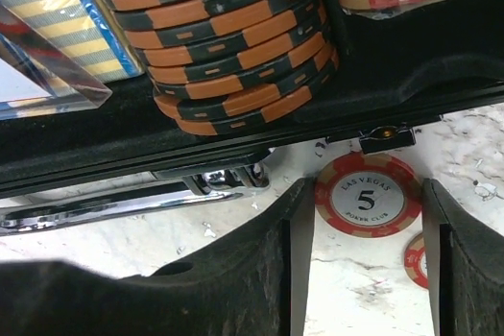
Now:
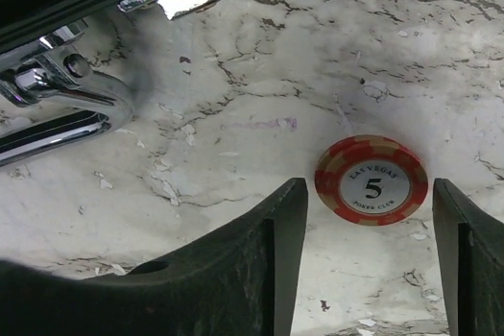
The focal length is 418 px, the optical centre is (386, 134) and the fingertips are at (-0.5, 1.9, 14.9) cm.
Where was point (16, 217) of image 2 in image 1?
[117, 247]
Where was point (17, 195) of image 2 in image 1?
[125, 231]
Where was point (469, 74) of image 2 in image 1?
out of view
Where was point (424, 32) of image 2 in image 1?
out of view
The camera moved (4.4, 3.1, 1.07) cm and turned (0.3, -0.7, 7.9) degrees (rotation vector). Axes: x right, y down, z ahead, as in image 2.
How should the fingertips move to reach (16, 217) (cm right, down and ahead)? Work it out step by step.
Match in image 1: (117, 247)
Lens distortion: small
Without the rotation = (117, 247) rotated by (-0.3, 0.7, -7.9) degrees = (142, 284)
Parallax in x = 142 - 16 = 126 px
Pixels from centre = 142 - 386 = -244 px
Depth = (focal length · move right - pixels from centre · move ahead) / parallax = (418 · 4.4 - (-244) · 1.07) / 126 = (1839.2 - (-261.08)) / 126 = 2100.28 / 126 = 16.7 cm
Right of the camera ≈ -15.0 cm
Down from the camera ≈ 3.4 cm
From the fingertips = (right, down, depth) - fingertips = (-15.0, 3.4, 16.7) - (-0.5, 1.9, 14.9) = (-14.5, 1.5, 1.8) cm
Between the fingers? no
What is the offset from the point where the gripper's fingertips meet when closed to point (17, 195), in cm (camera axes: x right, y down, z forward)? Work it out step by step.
Match in image 1: (125, 231)
Lens distortion: small
Without the rotation = (125, 231) rotated by (-0.3, 0.7, -7.9) degrees = (147, 267)
Parallax in x = 147 - 17 = 130 px
Pixels from centre = 147 - 386 = -239 px
Depth = (focal length · move right - pixels from centre · move ahead) / parallax = (418 · 4.4 - (-239) · 1.07) / 130 = (1839.2 - (-255.73)) / 130 = 2094.93 / 130 = 16.1 cm
Right of the camera ≈ -14.4 cm
Down from the camera ≈ 2.4 cm
From the fingertips = (right, down, depth) - fingertips = (-14.4, 2.4, 16.1) - (-0.5, 1.9, 14.9) = (-13.9, 0.5, 1.2) cm
Between the fingers? no
